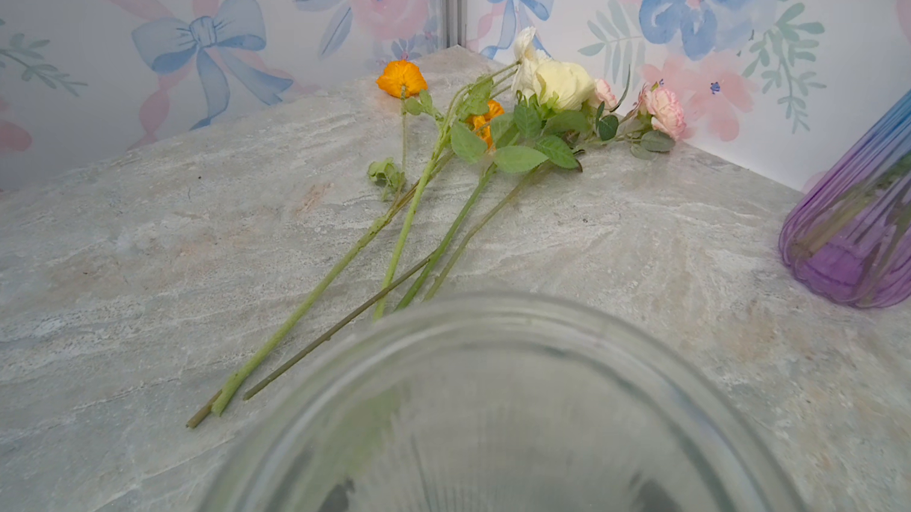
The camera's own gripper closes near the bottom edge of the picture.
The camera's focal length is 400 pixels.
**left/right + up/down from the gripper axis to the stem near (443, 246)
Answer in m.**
Left 0.041 m and down 0.055 m

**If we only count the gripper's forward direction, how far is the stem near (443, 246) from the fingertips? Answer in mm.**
Around 260 mm

